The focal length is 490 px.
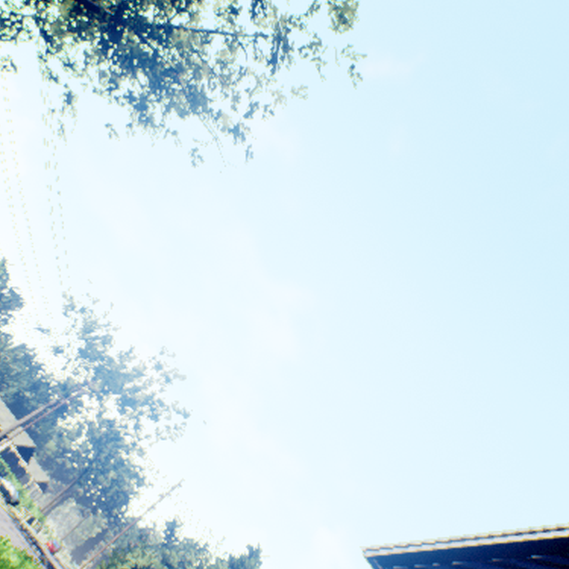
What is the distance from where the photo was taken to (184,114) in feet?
90.8

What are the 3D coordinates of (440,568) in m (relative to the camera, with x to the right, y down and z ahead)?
(3.46, 6.44, 10.67)

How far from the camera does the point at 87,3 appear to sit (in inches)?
779

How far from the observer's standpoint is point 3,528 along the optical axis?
31528 millimetres

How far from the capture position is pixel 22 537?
4033 cm

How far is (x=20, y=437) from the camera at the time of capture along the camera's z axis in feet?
207

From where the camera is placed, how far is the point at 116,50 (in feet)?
66.9

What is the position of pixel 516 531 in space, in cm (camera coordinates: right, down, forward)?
(457, 500, 967)

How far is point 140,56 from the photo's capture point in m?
22.1

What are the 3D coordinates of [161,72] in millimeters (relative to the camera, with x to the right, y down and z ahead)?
(-5733, -9463, 22622)

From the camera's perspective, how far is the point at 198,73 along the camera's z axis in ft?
68.6

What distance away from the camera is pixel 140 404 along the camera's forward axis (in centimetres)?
4935
